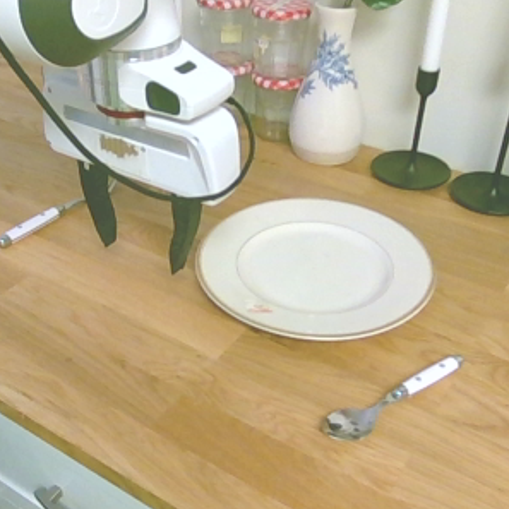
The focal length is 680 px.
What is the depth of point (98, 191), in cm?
65.4
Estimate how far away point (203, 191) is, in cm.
56.9
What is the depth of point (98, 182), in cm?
64.7
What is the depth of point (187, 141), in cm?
55.0
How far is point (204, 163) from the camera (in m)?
0.55
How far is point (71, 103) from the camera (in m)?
0.60
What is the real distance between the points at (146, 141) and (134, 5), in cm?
13.5
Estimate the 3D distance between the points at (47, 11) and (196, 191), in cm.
20.0
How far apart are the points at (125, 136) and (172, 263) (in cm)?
13.0
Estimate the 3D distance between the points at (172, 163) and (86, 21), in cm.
16.2
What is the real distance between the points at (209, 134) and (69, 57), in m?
0.13
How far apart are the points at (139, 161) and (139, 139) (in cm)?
2.1
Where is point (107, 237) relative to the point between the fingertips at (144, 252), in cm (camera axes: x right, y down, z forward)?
-3.9, -1.6, 0.3
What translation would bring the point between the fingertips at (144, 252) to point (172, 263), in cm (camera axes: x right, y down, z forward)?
3.1, 1.2, -3.2
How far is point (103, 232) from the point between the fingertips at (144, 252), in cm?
4.6
